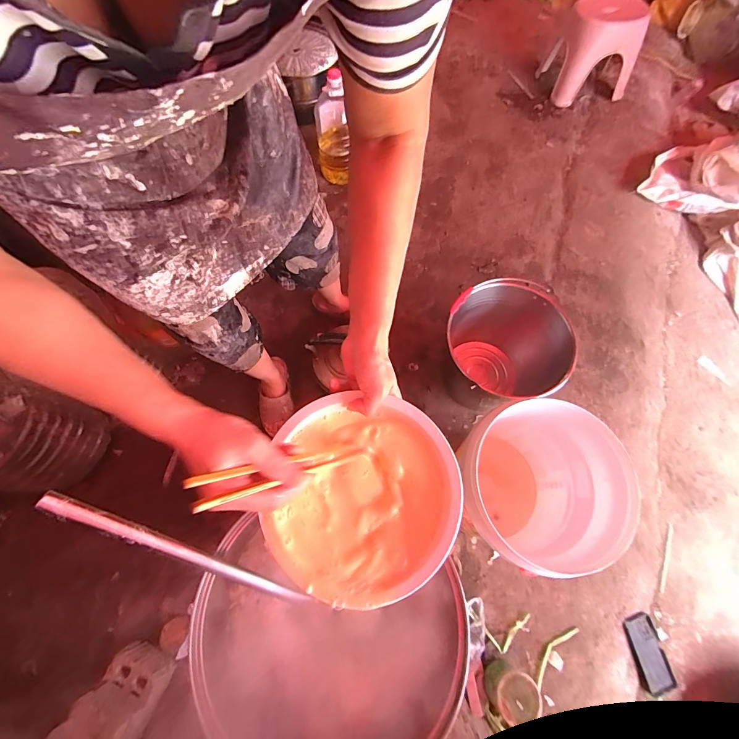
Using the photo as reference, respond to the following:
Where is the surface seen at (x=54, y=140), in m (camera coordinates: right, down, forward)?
(-0.180, -0.130, 0.200)

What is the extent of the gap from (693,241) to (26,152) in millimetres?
1900

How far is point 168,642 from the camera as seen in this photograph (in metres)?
0.814

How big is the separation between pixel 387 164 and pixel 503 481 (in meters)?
0.905

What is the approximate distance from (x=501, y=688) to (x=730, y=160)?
5.836ft

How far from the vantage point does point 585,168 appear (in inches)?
56.01

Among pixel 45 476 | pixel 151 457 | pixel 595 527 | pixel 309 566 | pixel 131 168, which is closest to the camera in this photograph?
pixel 309 566

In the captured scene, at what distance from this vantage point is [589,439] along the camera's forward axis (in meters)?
0.705

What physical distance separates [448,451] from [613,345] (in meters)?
1.038

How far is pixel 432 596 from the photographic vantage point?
41.9cm

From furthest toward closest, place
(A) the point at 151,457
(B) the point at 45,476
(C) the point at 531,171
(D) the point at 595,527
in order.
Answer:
(C) the point at 531,171, (A) the point at 151,457, (B) the point at 45,476, (D) the point at 595,527

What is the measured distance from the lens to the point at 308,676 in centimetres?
41.2

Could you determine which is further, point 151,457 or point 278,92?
point 151,457

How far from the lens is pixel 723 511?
990 mm

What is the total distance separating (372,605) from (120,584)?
89.1 centimetres

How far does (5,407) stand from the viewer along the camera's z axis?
0.706 metres

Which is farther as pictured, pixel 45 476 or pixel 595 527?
pixel 45 476

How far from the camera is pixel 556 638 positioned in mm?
840

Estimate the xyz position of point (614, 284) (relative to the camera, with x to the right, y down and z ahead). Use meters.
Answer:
(0.862, -0.299, 1.234)

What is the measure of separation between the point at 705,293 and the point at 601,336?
515 mm

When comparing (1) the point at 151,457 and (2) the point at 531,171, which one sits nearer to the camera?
(1) the point at 151,457

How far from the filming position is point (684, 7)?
5.688 feet

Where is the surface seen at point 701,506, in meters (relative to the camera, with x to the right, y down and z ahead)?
(0.942, 0.390, 0.995)
